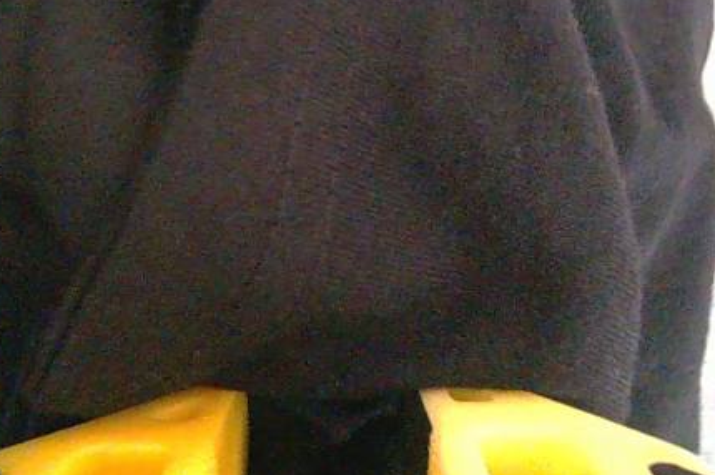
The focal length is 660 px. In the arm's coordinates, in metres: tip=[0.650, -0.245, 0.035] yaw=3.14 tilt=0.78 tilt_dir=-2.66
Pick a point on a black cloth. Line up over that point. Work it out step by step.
Black cloth: pixel (369, 85)
Spot straight below the gripper: (321, 394)
Gap right in the picture ≈ 0.000 m
Gap up in the picture ≈ 0.044 m
Picture right, in the arm's axes = (cos(yaw), sin(yaw)) = (cos(3.14), sin(3.14)) = (-1.000, 0.002)
Picture up, in the arm's axes = (-sin(yaw), cos(yaw)) = (-0.002, -1.000)
Move = gap right × picture right + gap up × picture up = 0.000 × (-1.000, 0.002) + 0.044 × (-0.002, -1.000) = (0.000, -0.044) m
Goal = tip + move = (0.650, -0.245) + (0.000, -0.044) = (0.650, -0.289) m
Length of the move = √(0.000² + (-0.044)²) = 0.044 m
Lined up already (within 0.02 m)? 0.044 ≥ 0.02, so no
